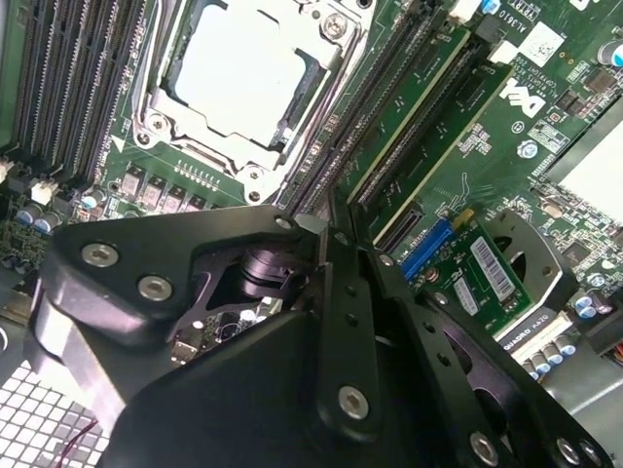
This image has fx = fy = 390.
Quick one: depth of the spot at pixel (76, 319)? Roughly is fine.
67 millimetres
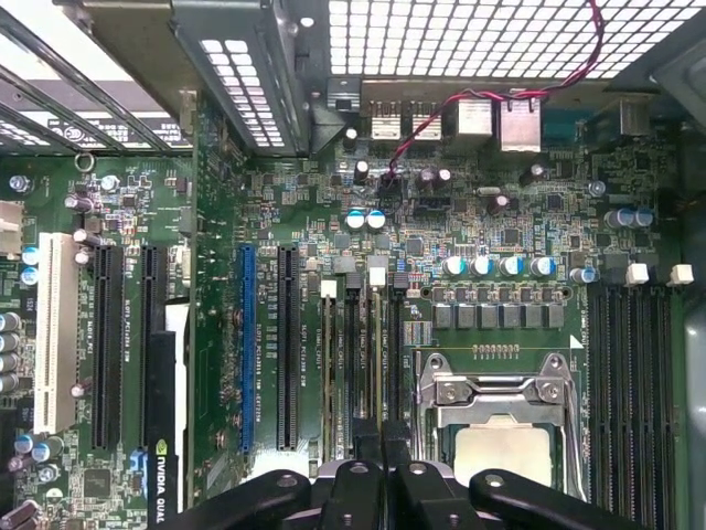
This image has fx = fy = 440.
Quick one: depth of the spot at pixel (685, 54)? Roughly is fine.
148 millimetres
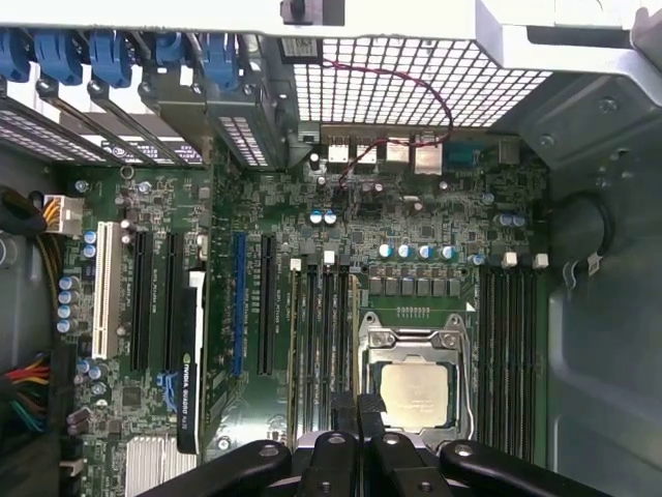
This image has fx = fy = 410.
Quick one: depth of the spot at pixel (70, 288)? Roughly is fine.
259 millimetres
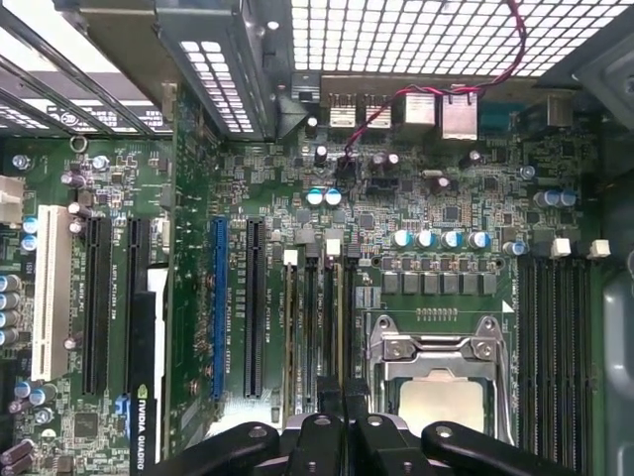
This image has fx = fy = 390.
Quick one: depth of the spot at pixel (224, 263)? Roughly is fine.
203 millimetres
